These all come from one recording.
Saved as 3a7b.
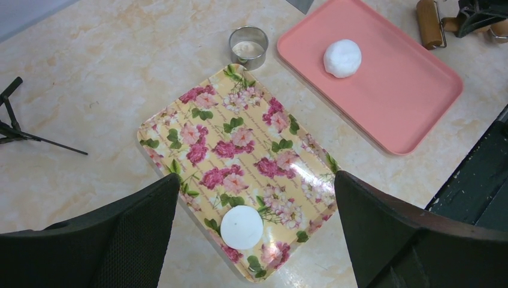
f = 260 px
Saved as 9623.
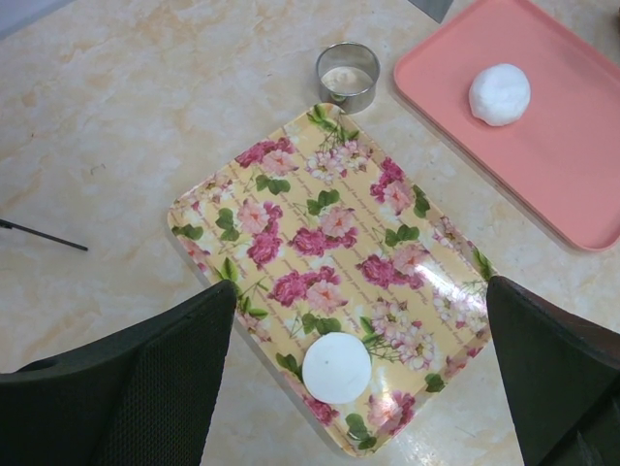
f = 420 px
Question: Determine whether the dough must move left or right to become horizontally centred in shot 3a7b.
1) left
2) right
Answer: 1

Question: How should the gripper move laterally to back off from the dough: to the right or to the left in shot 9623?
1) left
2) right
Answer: 1

